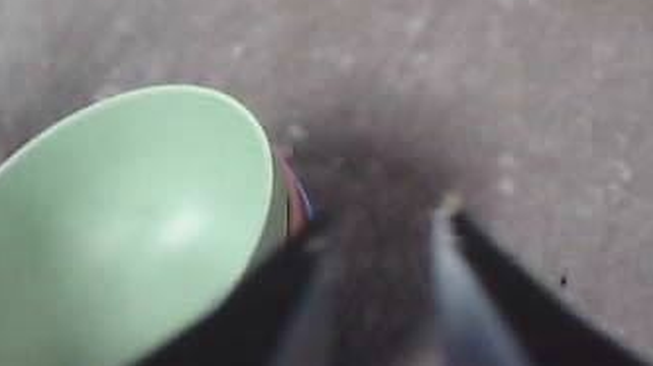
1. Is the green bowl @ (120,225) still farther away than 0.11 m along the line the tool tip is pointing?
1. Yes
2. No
1
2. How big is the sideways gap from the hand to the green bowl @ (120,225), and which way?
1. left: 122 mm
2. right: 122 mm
1
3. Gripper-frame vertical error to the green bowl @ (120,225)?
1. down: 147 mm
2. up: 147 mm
1
